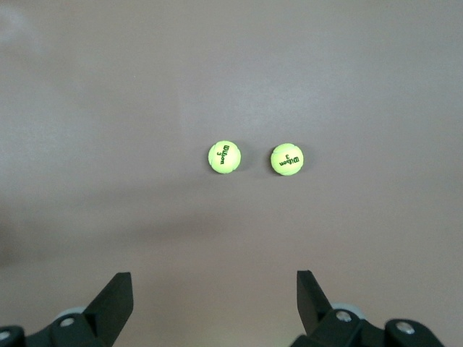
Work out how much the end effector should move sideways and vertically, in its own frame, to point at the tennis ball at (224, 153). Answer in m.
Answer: 0.003 left, 0.055 up
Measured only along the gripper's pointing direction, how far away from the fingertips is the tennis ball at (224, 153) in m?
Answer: 0.413
